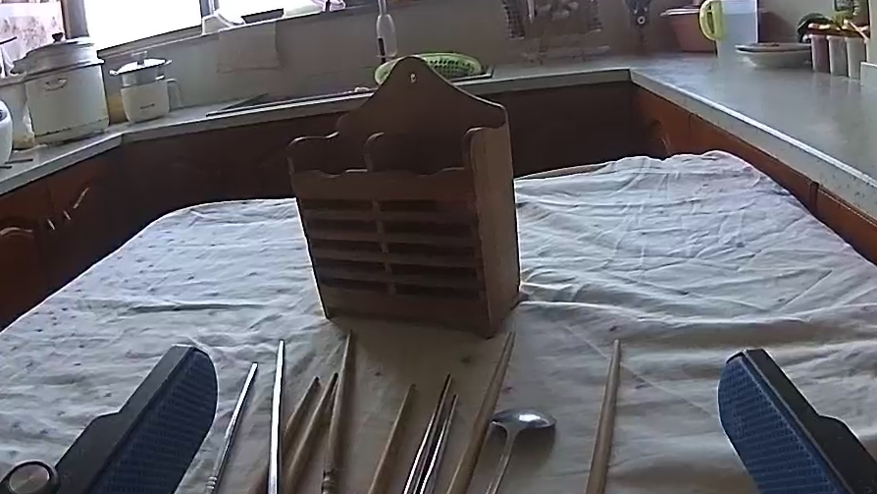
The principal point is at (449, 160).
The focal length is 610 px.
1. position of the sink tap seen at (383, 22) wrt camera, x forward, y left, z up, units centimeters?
(203.1, 27.7, 52.4)
